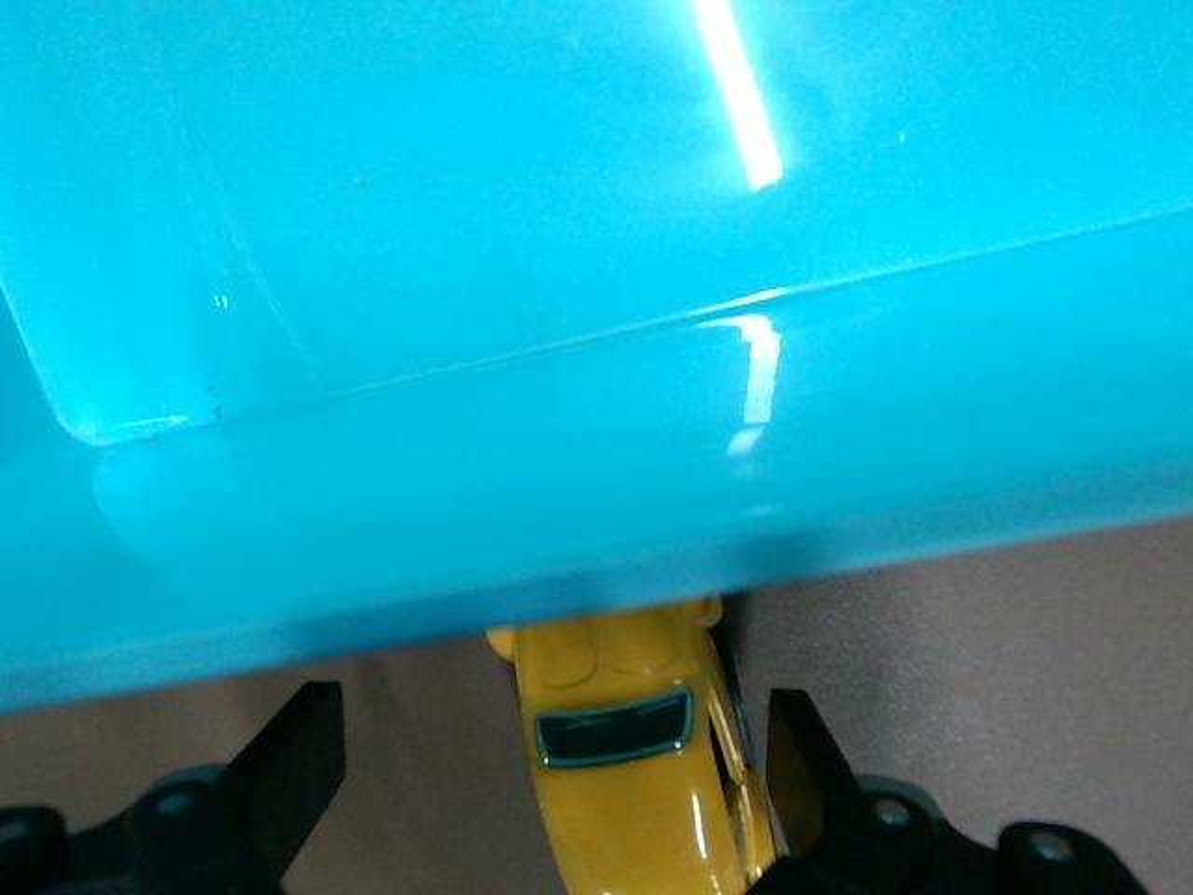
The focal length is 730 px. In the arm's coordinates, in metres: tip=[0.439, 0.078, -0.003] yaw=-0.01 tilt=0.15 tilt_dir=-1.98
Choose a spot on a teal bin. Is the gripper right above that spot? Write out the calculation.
Teal bin: pixel (560, 282)
Spot straight below the gripper: (557, 728)
Gap right in the image ~ 0.003 m
Gap up in the image ~ 0.099 m
Image right, in the arm's axes = (cos(yaw), sin(yaw)) = (cos(-0.01), sin(-0.01)) = (1.000, -0.010)
Image up, in the arm's axes = (-sin(yaw), cos(yaw)) = (0.010, 1.000)
Move = gap right * image right + gap up * image up = 0.003 * (1.000, -0.010) + 0.099 * (0.010, 1.000) = (0.004, 0.099) m
Goal = tip + move = (0.439, 0.078) + (0.004, 0.099) = (0.443, 0.177) m
Distance to move = sqrt(0.004**2 + 0.099**2) = 0.099 m
Lined up (within 0.02 m)? 0.099 >= 0.02, so no
